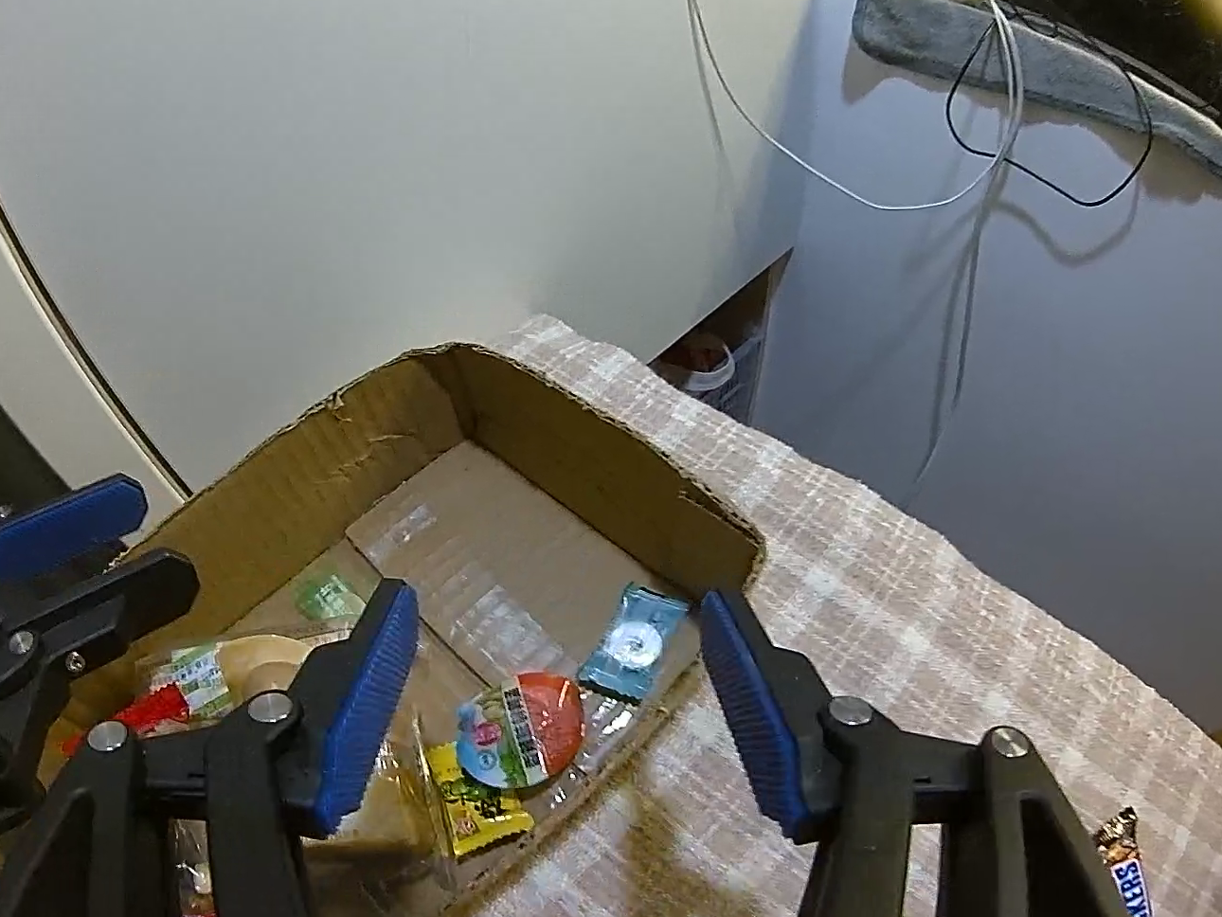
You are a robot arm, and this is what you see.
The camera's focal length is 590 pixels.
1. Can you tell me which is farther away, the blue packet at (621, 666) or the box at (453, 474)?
The box.
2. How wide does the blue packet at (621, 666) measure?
About 2.2 cm.
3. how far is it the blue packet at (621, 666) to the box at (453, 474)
About 11.9 cm.
